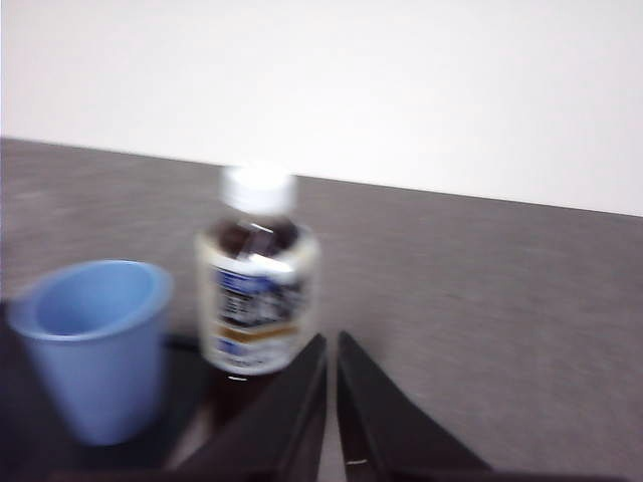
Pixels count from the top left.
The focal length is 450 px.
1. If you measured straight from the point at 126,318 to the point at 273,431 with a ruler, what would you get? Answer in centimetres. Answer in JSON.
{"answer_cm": 29.7}
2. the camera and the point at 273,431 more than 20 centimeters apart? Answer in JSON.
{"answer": false}
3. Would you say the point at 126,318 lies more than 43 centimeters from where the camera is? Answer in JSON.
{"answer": false}
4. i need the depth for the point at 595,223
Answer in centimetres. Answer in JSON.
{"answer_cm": 67.7}
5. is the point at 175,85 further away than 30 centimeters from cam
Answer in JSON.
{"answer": true}
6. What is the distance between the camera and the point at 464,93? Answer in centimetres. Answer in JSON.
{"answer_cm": 66.7}
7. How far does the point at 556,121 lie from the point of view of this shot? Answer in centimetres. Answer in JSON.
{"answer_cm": 66.1}
